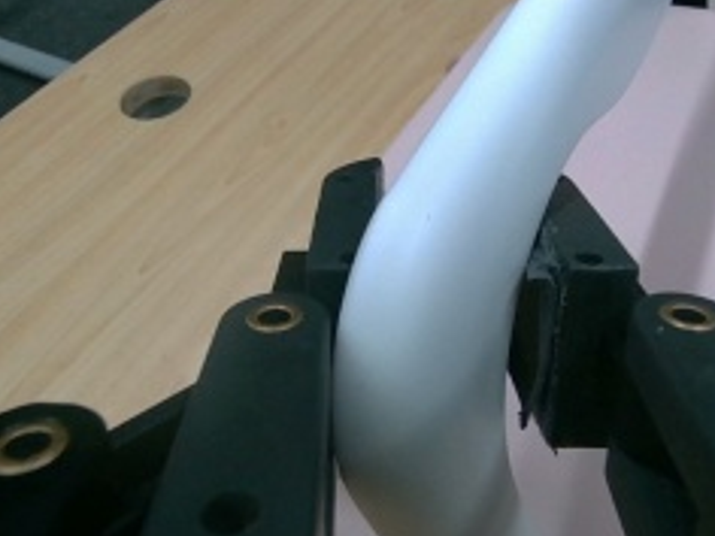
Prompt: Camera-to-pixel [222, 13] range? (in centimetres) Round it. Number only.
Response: 53

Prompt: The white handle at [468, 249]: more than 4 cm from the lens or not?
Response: Yep

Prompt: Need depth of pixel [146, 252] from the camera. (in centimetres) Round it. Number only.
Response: 38

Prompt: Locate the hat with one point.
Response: No hat in view

